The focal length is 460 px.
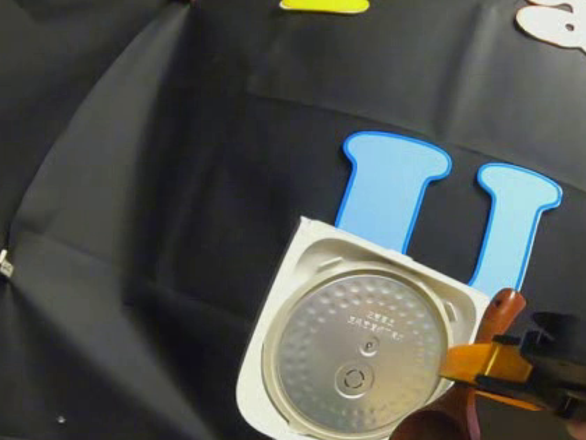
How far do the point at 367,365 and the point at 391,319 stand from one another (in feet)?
0.211

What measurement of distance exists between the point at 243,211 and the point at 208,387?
0.322 meters

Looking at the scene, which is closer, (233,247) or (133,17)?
(233,247)

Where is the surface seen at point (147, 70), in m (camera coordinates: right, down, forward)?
(-0.292, -0.349, 0.823)

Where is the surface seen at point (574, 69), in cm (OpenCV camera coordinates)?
(48.7, -33.8, 65.2)

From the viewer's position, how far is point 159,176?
0.756 m

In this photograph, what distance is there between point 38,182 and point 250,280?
420mm

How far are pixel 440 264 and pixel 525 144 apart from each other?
0.258 metres

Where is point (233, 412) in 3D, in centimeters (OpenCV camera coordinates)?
(-9.9, 33.8, 63.4)

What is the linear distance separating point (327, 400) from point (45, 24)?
783 mm

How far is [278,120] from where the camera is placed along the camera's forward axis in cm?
72.7

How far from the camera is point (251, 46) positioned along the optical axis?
0.813 metres

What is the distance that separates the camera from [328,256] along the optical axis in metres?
0.431

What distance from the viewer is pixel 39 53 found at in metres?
0.621

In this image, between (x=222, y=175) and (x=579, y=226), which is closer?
(x=579, y=226)

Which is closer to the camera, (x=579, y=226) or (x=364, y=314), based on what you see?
(x=364, y=314)

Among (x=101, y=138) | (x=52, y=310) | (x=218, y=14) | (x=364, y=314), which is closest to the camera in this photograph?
(x=364, y=314)

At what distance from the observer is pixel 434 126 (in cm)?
65.6

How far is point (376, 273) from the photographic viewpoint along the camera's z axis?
437mm

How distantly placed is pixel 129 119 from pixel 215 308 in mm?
430

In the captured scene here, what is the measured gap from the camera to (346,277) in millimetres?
436

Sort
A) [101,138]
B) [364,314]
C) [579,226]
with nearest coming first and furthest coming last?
[364,314] → [579,226] → [101,138]

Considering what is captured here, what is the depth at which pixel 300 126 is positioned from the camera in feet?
2.333
